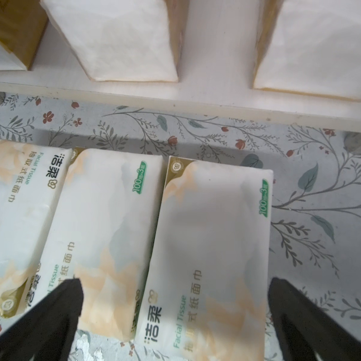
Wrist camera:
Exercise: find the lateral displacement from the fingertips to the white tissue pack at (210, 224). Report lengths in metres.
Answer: right: 0.026
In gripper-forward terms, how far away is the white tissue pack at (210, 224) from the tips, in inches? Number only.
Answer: 2.3
